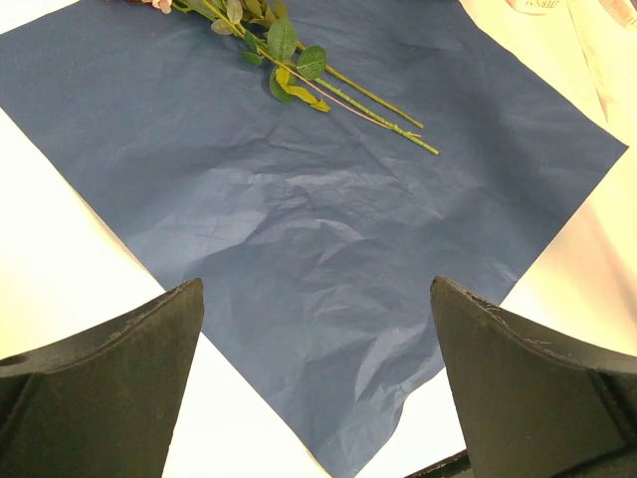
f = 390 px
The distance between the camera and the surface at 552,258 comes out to 45.6 cm.
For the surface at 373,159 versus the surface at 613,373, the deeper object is the surface at 373,159.
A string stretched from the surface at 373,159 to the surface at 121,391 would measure 39.1 cm.
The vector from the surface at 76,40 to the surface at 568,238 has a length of 60.1 cm.
